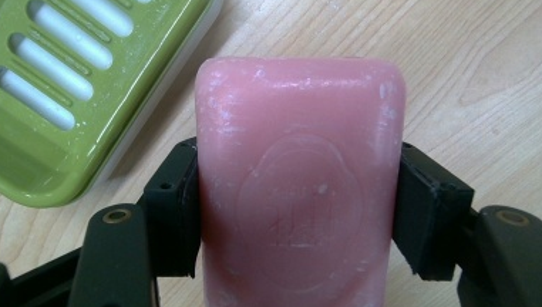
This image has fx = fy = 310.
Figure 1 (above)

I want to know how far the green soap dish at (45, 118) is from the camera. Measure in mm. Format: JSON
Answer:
{"value_mm": 141}
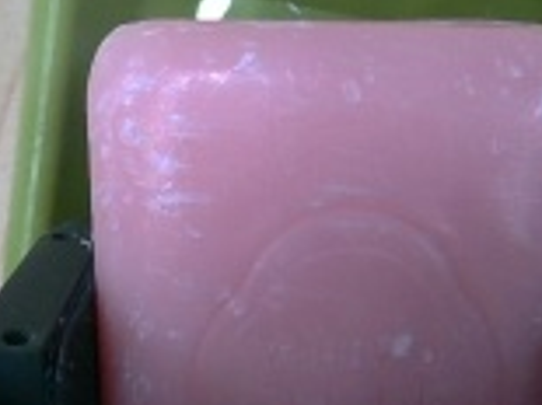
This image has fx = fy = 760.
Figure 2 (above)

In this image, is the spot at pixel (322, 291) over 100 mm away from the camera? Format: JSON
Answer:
{"value": false}
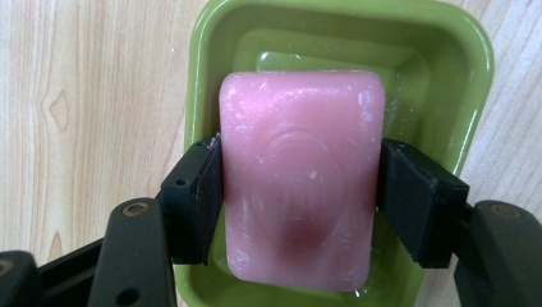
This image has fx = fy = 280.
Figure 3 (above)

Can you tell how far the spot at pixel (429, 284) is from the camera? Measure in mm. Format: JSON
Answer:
{"value_mm": 135}
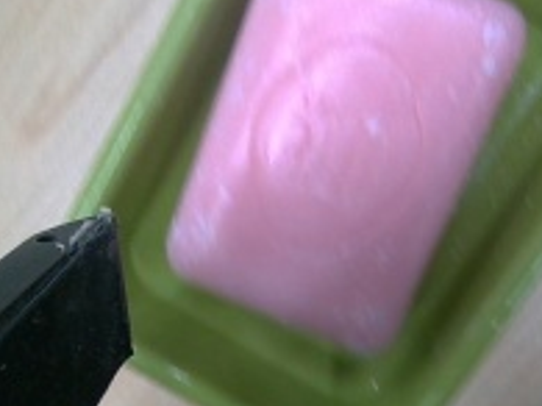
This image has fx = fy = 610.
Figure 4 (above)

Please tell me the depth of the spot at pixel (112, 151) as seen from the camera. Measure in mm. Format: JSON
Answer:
{"value_mm": 136}
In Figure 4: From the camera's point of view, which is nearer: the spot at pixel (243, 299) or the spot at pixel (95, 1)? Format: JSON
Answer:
{"value": "spot at pixel (243, 299)"}
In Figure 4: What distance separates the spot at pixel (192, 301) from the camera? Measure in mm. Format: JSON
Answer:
{"value_mm": 159}
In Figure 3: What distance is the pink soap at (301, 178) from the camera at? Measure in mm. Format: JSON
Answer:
{"value_mm": 77}
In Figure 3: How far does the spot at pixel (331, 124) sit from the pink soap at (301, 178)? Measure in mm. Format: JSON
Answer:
{"value_mm": 17}
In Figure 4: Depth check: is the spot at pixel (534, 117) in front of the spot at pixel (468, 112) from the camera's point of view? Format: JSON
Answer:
{"value": false}
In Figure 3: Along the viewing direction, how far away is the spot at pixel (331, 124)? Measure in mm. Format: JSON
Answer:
{"value_mm": 74}
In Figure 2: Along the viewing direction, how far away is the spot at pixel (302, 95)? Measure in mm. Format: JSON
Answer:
{"value_mm": 71}
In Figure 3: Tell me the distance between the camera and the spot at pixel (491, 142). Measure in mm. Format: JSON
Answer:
{"value_mm": 115}
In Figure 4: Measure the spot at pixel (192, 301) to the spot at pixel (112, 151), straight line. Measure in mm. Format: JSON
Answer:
{"value_mm": 46}
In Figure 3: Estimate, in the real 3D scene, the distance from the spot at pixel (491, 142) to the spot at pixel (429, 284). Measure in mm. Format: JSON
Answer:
{"value_mm": 73}
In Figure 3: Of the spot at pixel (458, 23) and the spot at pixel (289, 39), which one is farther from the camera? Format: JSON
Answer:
{"value": "spot at pixel (289, 39)"}
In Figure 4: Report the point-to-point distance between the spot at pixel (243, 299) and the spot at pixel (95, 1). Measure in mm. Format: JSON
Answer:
{"value_mm": 90}
